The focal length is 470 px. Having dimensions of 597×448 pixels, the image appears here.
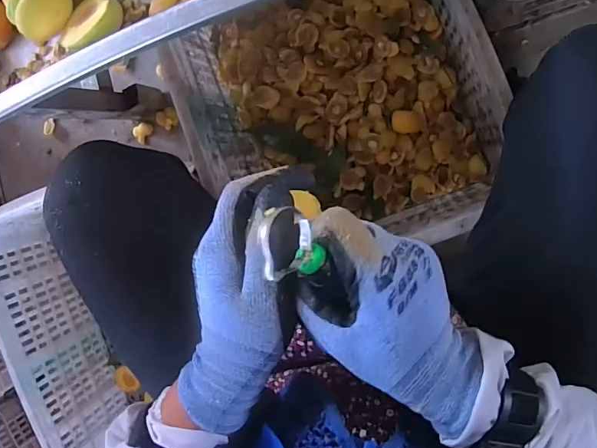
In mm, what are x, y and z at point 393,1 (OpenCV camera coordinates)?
(137, -299, 586)

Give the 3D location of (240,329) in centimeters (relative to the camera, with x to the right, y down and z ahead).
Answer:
(-3.2, 6.0, 26.2)

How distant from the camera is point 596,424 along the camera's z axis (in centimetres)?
26.3

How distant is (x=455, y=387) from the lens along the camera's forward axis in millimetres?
258

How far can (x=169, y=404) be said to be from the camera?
0.956 ft

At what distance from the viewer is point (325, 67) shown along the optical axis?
645 mm

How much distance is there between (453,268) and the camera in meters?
0.419

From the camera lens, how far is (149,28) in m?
0.339

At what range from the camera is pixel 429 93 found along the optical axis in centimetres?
64.1

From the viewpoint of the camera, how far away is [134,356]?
417 mm

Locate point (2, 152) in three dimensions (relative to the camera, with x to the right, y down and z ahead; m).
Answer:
(-0.674, -0.159, 0.918)

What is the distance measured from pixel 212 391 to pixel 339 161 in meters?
0.465

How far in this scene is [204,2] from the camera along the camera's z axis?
0.329m
